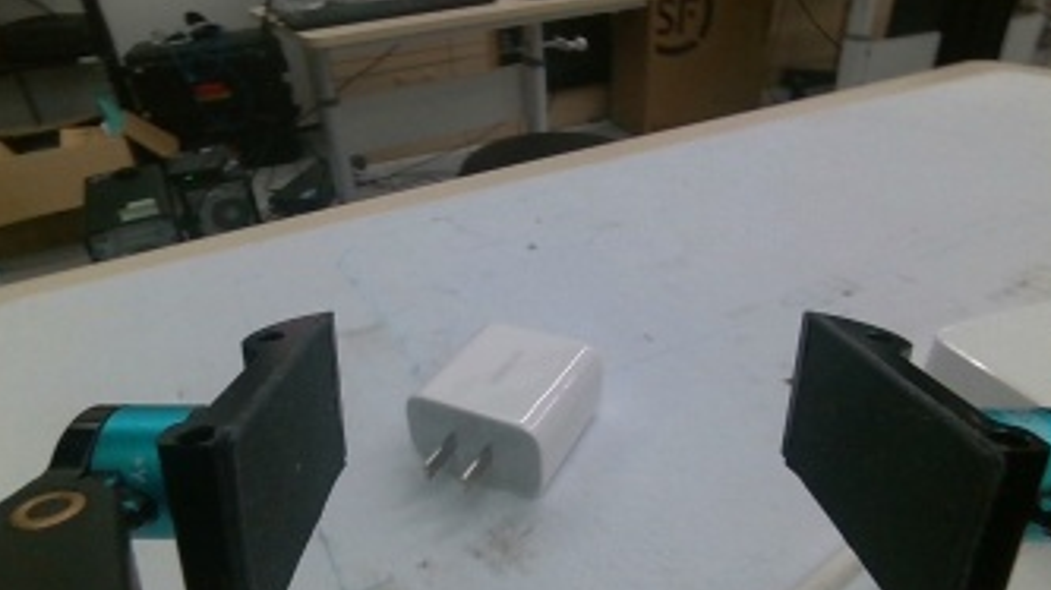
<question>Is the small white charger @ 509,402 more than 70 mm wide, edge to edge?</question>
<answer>no</answer>
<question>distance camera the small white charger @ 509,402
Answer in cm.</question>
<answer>20.3 cm</answer>
